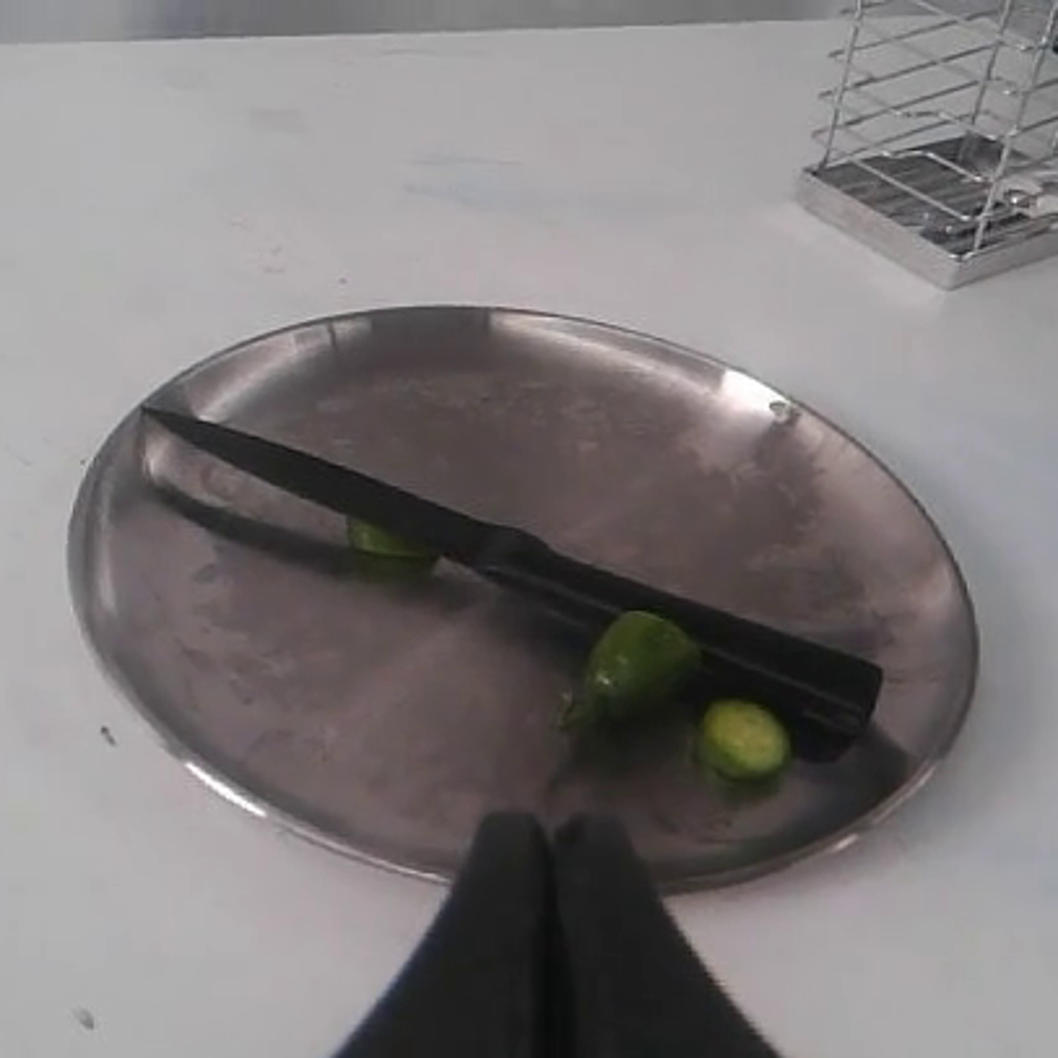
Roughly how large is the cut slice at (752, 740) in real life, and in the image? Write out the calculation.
Physical size ≈ 2.3 cm
Edges: (700, 740), (788, 740)
Size in pixels = 788 - 700 = 88 px
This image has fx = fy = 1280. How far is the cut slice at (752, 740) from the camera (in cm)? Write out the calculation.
Depth = focal length · physical size / size in pixels = 1280 · 2.3 / 88 = 33.5 cm
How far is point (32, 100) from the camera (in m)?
0.615
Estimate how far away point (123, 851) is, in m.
0.281
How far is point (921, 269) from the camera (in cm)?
60.5
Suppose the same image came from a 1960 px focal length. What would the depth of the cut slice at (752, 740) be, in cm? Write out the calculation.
Depth = focal length · physical size / size in pixels = 1960 · 2.3 / 88 = 51.2 cm
